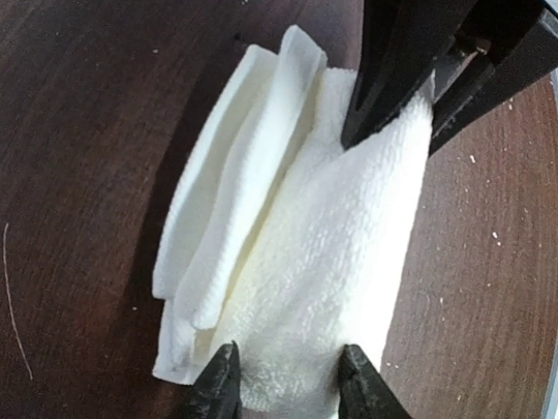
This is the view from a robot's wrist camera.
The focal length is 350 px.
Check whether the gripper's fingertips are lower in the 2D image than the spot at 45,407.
no
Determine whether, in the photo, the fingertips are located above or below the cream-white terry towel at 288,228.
below
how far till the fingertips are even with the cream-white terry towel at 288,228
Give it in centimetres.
3.0 centimeters
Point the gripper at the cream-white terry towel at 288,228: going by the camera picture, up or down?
up
